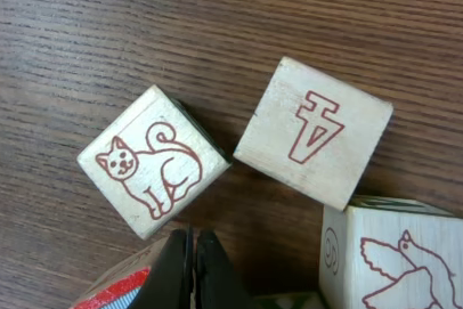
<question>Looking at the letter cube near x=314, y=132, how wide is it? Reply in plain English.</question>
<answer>The estimated width of the letter cube near x=314, y=132 is 3.0 cm.</answer>
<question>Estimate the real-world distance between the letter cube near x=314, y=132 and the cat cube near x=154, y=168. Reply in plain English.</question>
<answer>Taking depth into account, the letter cube near x=314, y=132 and the cat cube near x=154, y=168 are 4.2 cm apart.</answer>
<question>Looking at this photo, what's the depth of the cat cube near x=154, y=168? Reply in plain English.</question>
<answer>The distance from the camera to the cat cube near x=154, y=168 comes out to 9.7 cm.</answer>
